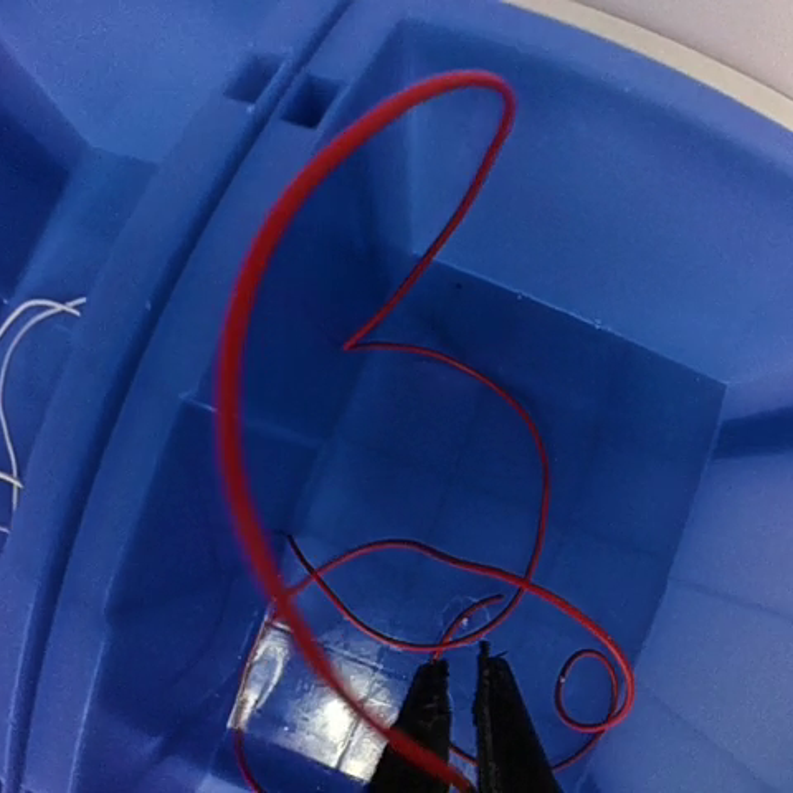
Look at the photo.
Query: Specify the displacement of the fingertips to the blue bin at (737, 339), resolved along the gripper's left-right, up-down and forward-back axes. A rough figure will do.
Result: right: 86 mm, then up: 33 mm, then forward: 90 mm
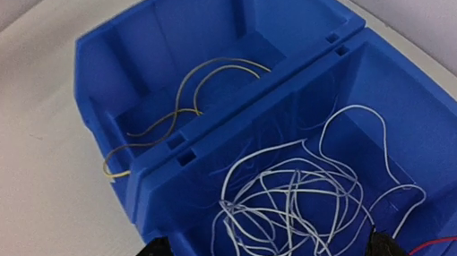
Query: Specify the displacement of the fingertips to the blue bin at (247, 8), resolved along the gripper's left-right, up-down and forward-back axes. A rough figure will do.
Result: left: 23 mm, then up: 27 mm, then forward: 298 mm
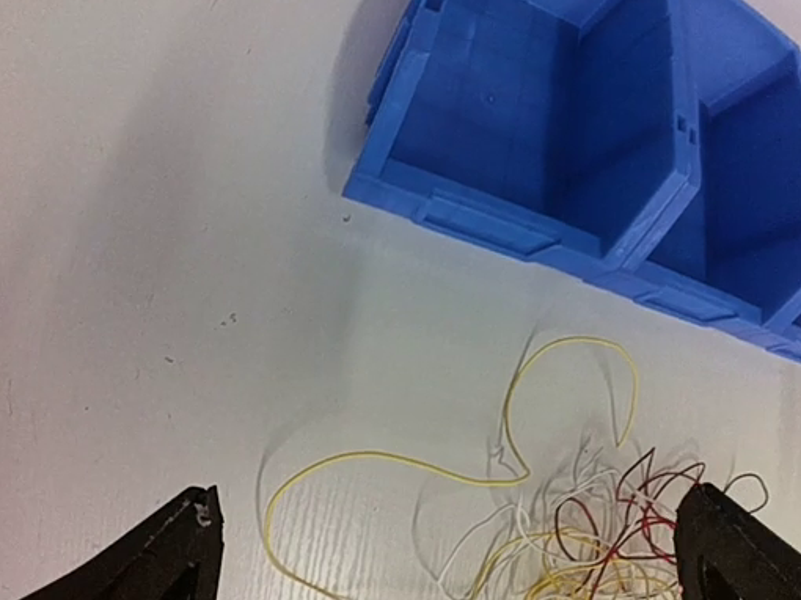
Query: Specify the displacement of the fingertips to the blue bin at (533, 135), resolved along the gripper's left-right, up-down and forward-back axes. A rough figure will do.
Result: right: 57 mm, then up: 7 mm, then forward: 296 mm
